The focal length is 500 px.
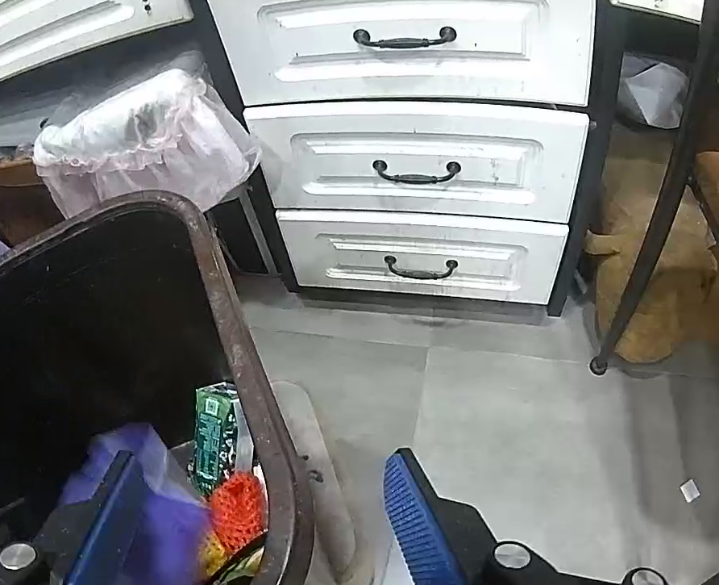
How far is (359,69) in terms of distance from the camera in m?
0.54

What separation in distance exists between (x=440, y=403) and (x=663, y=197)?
0.46m

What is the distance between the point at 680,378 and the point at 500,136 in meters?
0.54

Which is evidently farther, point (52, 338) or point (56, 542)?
point (52, 338)

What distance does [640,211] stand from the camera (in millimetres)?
676

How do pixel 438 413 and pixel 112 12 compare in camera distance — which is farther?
pixel 438 413

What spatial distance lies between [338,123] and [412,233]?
0.20m

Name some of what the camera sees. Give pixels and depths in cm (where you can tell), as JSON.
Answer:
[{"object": "glove", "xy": [159, 538]}, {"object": "bin", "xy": [288, 498], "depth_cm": 17.0}, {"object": "grey tiled floor", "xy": [505, 425], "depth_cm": 73.0}, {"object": "carton", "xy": [215, 433], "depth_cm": 41.2}]

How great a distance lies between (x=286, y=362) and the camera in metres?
0.84

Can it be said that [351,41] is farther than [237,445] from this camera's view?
Yes

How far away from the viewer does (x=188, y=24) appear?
54.9 cm

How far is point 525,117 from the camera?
536mm

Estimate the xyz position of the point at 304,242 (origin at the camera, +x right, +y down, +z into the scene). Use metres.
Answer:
(-0.085, -0.078, 0.768)

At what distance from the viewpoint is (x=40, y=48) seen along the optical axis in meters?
0.53

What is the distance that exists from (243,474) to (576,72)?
54.3 cm

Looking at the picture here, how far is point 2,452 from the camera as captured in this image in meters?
0.26

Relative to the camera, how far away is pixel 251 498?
0.38 meters

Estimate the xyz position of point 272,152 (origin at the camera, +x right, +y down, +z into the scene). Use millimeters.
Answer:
(-111, -190, 641)
